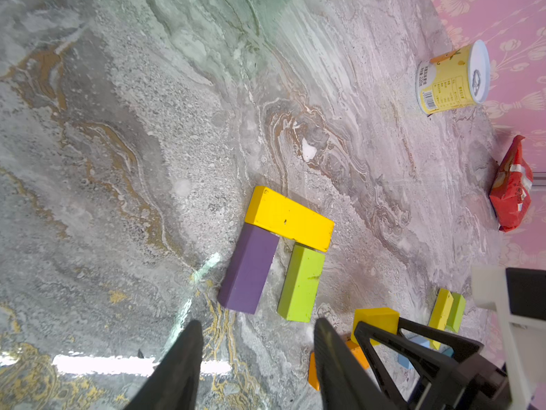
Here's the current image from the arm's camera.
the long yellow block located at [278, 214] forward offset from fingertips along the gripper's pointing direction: 10.4 cm.
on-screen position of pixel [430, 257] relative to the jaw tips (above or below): Above.
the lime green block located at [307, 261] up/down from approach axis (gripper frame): 5.8 cm down.
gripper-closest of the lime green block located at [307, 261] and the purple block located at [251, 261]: The purple block.
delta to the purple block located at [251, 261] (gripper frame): 0.6 cm left, then 3.5 cm down, then 7.8 cm forward.
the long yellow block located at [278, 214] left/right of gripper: Right.
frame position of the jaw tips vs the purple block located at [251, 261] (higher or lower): Lower.
